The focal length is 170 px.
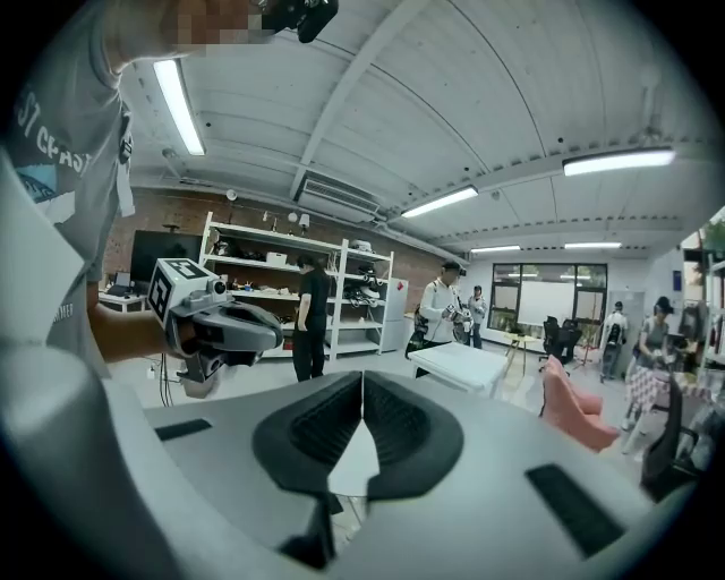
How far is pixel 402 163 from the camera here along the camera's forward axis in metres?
1.826

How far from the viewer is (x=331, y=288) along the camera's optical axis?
116.43 inches

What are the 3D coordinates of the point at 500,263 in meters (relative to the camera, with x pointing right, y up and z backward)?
(4.323, 0.685, -4.494)

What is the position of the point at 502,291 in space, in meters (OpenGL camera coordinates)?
(4.315, -0.204, -4.405)

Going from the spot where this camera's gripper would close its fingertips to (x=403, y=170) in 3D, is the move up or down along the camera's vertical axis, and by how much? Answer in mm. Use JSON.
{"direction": "up", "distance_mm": 1557}

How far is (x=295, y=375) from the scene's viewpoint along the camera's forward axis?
1.956m

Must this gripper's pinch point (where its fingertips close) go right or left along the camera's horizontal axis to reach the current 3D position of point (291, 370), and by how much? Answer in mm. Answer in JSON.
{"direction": "left", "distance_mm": 943}

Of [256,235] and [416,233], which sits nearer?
[256,235]

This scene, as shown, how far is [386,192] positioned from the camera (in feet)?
8.305

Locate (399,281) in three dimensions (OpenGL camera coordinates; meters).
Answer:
(0.704, 0.070, -3.230)

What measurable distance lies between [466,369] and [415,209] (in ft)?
6.964

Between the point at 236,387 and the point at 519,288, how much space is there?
655.6cm

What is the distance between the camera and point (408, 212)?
94.59 inches

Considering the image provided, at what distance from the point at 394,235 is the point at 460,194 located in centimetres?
192.0

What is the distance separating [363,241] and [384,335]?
178.2 centimetres

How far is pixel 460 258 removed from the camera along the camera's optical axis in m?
4.911

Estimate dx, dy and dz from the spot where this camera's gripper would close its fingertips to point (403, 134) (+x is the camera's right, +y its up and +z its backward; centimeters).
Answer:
(42.5, 158.9, -126.6)

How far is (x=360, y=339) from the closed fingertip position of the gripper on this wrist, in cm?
346.4

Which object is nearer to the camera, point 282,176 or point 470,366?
point 470,366

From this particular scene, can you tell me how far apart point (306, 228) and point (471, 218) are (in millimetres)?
3024

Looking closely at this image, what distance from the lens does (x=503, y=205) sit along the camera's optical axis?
2156 mm

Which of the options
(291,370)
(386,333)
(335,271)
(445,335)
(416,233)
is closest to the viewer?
(445,335)

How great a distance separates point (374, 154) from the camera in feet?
5.691

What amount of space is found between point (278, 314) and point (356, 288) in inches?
54.26

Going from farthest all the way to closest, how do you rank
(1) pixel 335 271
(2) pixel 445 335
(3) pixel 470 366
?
(1) pixel 335 271 > (2) pixel 445 335 > (3) pixel 470 366

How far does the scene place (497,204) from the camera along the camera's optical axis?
218.9cm

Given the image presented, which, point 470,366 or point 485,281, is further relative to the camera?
point 485,281
